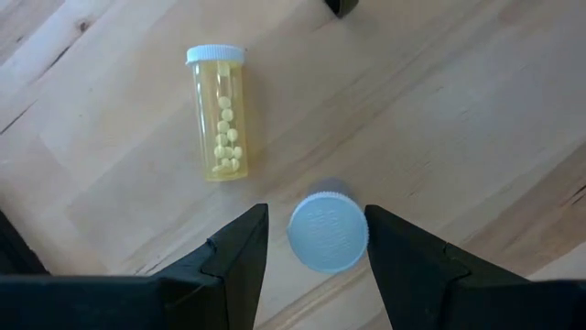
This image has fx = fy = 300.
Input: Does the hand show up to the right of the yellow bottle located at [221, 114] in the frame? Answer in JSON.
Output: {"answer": true}
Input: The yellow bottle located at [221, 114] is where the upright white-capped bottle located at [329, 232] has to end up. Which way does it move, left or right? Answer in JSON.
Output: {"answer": "left"}
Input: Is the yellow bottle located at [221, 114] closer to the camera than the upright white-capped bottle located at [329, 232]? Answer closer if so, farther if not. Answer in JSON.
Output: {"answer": "farther"}
